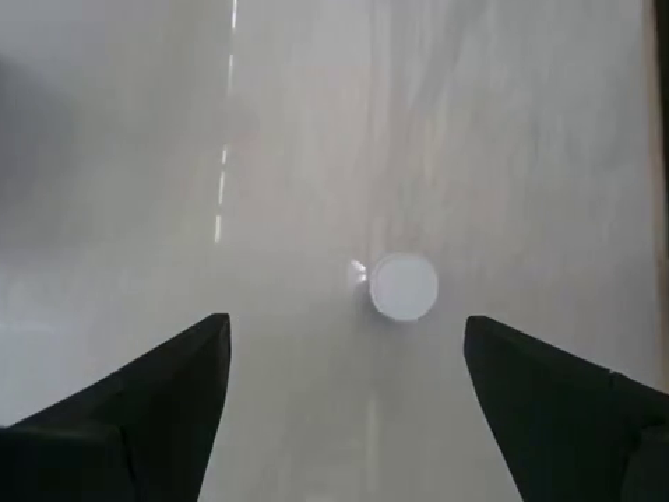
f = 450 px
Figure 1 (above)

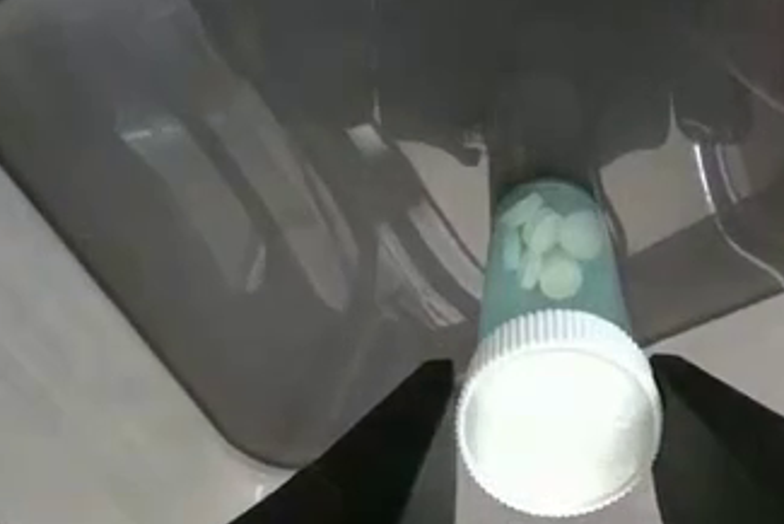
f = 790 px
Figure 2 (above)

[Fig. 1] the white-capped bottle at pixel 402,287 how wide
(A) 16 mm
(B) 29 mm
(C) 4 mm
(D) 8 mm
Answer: (B)
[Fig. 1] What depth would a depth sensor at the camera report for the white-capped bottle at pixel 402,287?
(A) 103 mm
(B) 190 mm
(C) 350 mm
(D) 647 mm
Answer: (B)
